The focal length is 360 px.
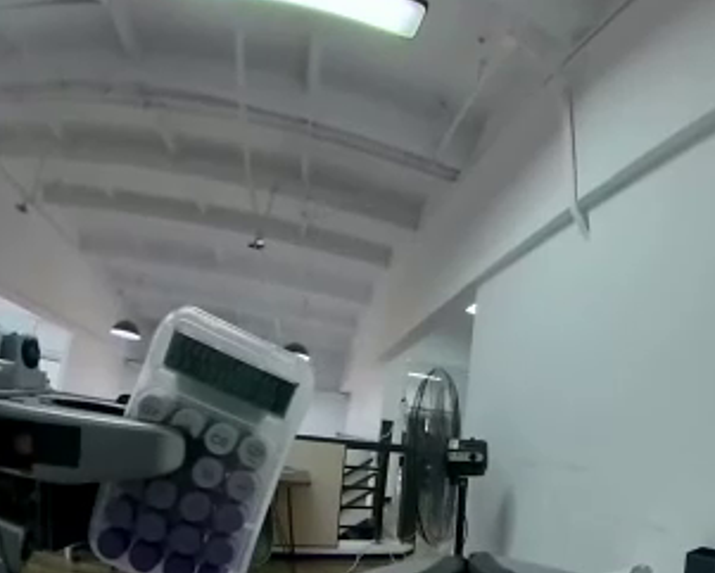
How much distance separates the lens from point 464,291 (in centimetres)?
257.4

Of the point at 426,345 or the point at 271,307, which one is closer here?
the point at 426,345

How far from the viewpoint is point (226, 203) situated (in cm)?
506.8

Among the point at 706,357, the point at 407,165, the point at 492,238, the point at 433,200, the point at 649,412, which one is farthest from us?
the point at 433,200

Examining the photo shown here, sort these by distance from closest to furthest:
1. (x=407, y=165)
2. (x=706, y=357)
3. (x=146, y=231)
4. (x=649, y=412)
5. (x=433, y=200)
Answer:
1. (x=706, y=357)
2. (x=649, y=412)
3. (x=407, y=165)
4. (x=433, y=200)
5. (x=146, y=231)

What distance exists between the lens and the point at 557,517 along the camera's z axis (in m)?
1.026

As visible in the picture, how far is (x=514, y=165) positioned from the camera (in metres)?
2.194

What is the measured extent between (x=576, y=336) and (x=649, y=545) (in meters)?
0.850

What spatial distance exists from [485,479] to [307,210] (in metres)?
3.882

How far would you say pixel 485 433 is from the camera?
1.788m

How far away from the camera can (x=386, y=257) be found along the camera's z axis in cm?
532.5

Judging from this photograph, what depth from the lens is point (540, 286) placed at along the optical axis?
164.0 cm

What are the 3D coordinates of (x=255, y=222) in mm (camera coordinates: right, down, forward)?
(-1400, -886, 5169)

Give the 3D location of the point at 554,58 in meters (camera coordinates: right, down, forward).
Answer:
(1.061, -1.440, 1.850)

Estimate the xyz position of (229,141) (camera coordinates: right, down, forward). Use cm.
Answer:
(-142.1, -158.1, 403.8)

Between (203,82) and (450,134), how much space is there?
2.142 m

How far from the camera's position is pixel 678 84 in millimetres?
946

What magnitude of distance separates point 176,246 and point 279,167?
8.611ft

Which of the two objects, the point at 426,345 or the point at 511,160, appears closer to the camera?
the point at 511,160

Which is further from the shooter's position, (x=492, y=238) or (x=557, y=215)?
(x=492, y=238)

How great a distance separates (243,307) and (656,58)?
6.660m

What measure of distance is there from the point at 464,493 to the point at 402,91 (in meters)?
2.900

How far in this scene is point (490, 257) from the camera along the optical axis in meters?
2.184
